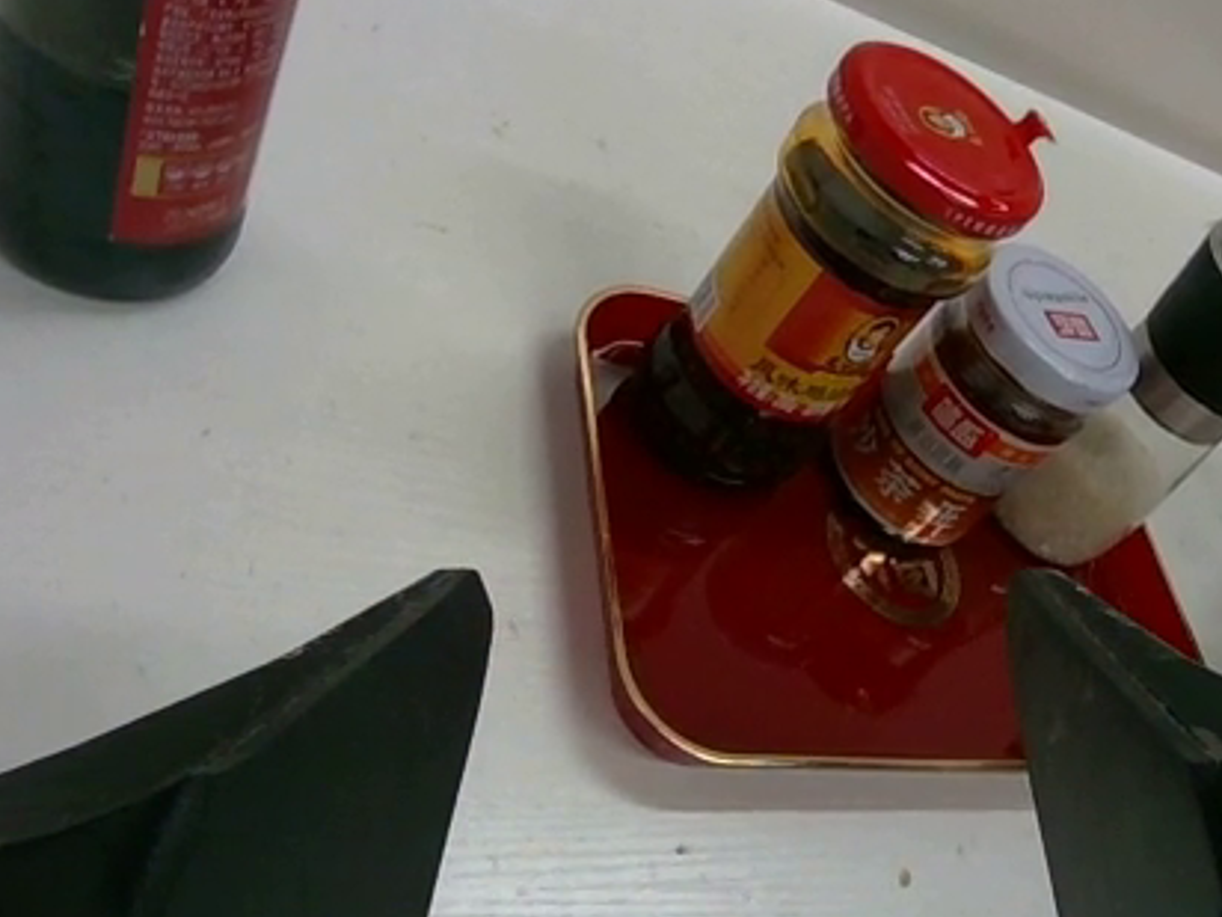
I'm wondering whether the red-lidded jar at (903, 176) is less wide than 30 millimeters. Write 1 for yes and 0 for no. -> 0
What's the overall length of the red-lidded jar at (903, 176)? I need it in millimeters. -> 142 millimeters
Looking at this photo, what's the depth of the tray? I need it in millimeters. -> 353 millimeters
